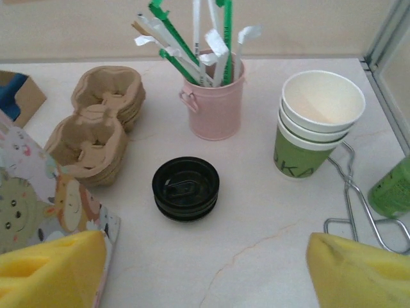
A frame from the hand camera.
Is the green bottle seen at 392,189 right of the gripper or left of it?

Right.

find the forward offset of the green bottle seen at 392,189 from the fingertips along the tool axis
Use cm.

19 cm.

